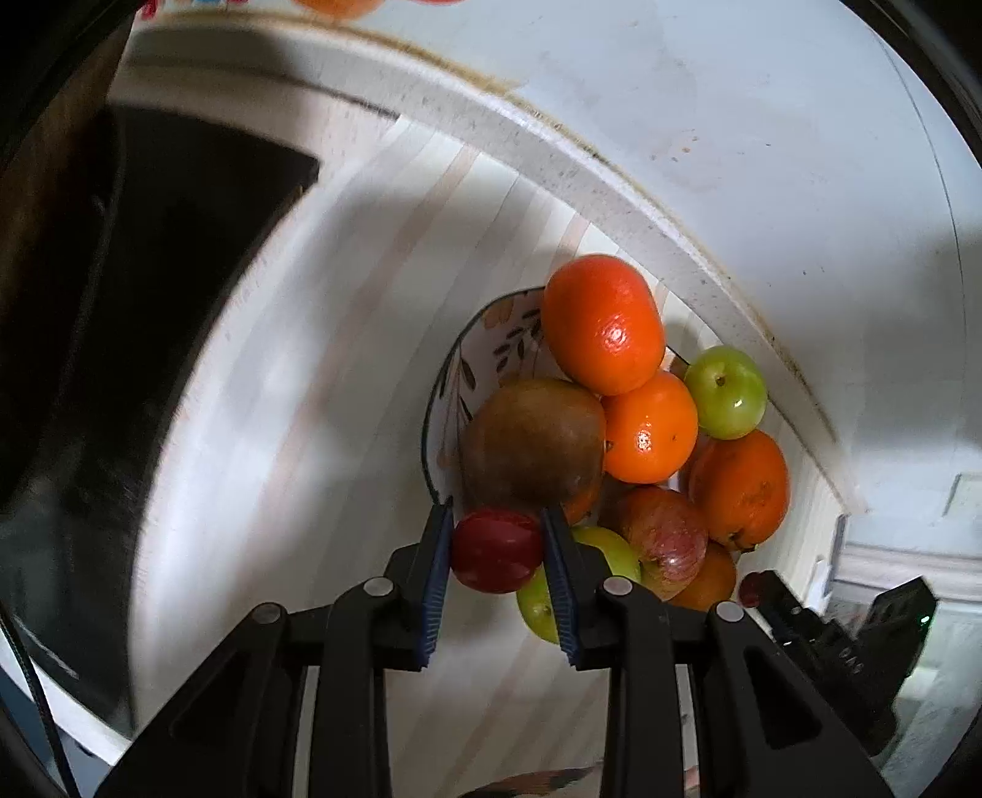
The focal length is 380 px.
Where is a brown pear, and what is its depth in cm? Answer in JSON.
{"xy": [534, 439], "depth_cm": 13.6}
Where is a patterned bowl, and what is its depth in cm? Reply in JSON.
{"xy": [491, 344], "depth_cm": 17.7}
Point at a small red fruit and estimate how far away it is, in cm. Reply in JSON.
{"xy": [498, 550], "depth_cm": 10.9}
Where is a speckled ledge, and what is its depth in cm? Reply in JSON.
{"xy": [553, 147], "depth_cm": 17.5}
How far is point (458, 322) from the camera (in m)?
0.19
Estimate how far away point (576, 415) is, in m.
0.14
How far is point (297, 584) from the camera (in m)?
0.15
